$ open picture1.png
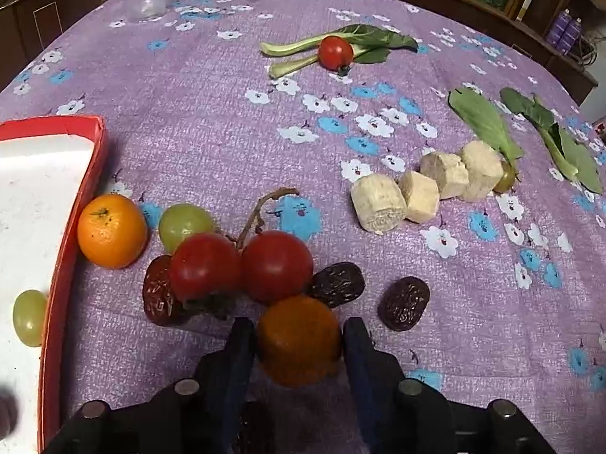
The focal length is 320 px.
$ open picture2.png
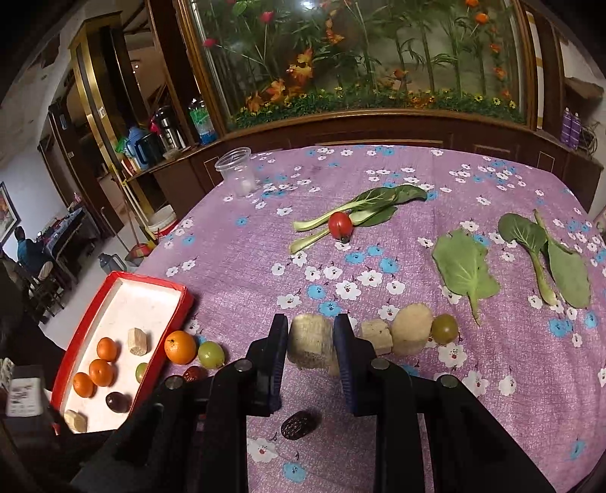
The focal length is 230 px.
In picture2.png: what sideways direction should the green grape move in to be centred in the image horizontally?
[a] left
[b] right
[a] left
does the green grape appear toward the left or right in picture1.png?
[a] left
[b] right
[a] left
